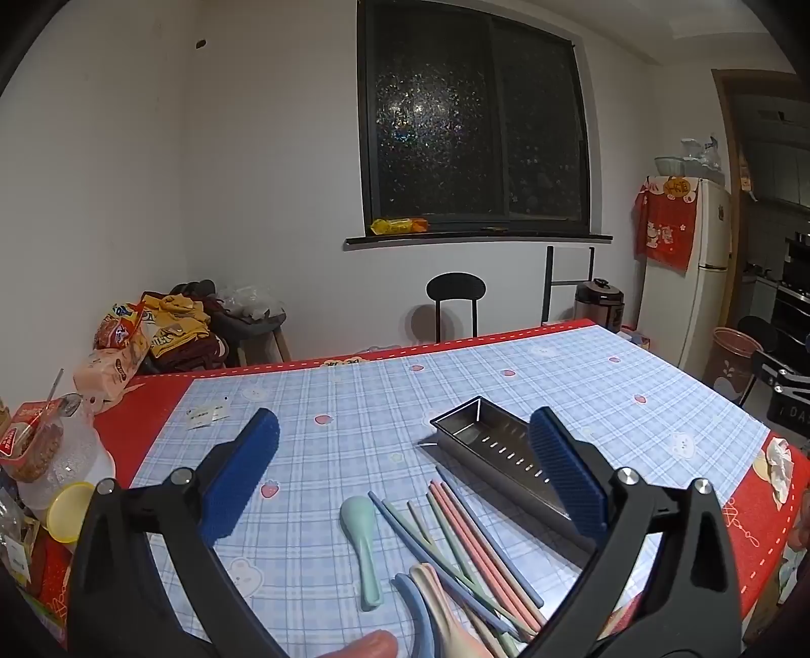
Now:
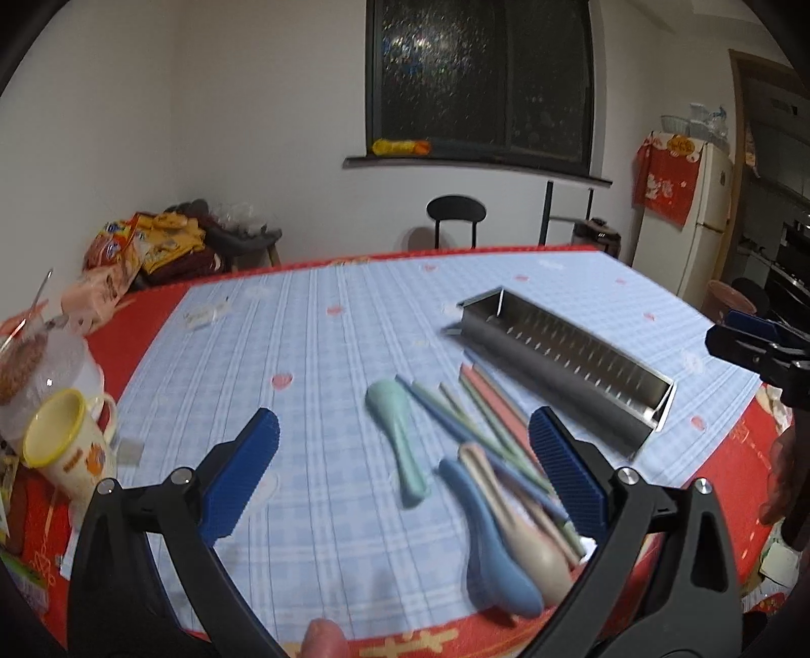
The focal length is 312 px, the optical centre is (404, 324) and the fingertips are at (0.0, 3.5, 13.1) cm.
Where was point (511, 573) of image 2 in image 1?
out of view
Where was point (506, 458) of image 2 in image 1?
[457, 576]
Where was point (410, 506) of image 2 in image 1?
[367, 609]
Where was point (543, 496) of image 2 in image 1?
[484, 610]
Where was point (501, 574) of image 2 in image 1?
out of view
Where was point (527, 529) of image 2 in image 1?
[463, 637]
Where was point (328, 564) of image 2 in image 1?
[296, 646]
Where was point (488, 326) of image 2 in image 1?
[458, 443]
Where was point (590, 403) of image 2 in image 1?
[552, 519]
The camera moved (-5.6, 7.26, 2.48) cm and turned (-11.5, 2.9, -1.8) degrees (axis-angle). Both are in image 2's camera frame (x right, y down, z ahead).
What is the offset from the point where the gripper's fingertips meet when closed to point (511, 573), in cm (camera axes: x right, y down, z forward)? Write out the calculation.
Same point in image 1: out of view, so can't triangulate
Depth by eye ≈ 13.8 cm
Right of the camera ≈ 6.6 cm
Down from the camera ≈ 15.3 cm
Offset = (right, down, depth) - fingertips = (6.6, 15.3, 13.8) - (0.0, 3.5, 13.1) = (6.6, 11.8, 0.7) cm
Would closing now pinch that exact spot? no
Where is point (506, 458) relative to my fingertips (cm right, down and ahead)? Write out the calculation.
Same point in image 1: (457, 576)
Lens distortion: large, but it mostly cancels out here
With the camera's turn undone = (457, 576) rotated by (11.5, -2.9, 1.8) degrees = (429, 486)
Parallax in x = 429 - 506 = -77 px
Pixels from centre = 429 - 404 = 25 px
Depth = (focal length × move right - pixels from centre × move ahead) / parallax = (312 × (-5.6) - 25 × 2.48) / (-77) = (-1747.2 - 62) / (-77) = -1809.2 / (-77) = 23.5 cm
Right of the camera ≈ 8.5 cm
Down from the camera ≈ 11.3 cm
Offset = (right, down, depth) - fingertips = (8.5, 11.3, 23.5) - (0.0, 3.5, 13.1) = (8.5, 7.8, 10.4) cm
Would closing now pinch that exact spot? no
